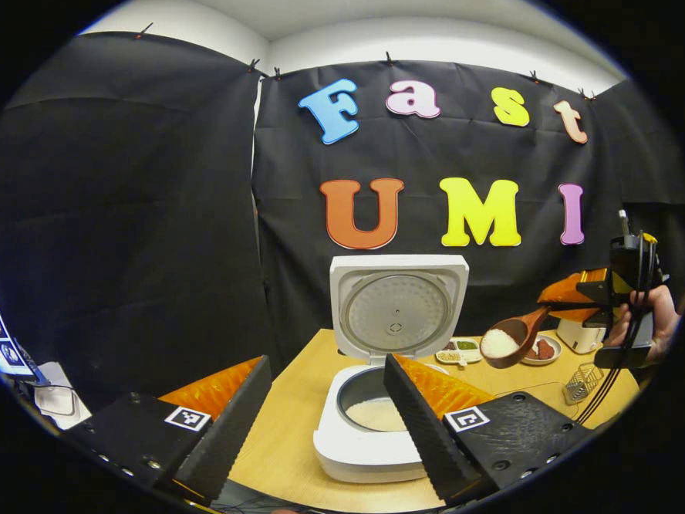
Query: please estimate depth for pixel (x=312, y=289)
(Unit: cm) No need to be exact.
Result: Approximately 101cm.
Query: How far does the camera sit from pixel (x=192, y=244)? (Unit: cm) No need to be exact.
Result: Approximately 72cm.
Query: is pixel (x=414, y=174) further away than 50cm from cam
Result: Yes.
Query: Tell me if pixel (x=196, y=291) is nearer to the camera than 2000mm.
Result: Yes.
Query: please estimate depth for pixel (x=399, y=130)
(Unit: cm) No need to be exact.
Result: Approximately 85cm.
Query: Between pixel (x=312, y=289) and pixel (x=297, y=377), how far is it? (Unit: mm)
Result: Approximately 478mm.
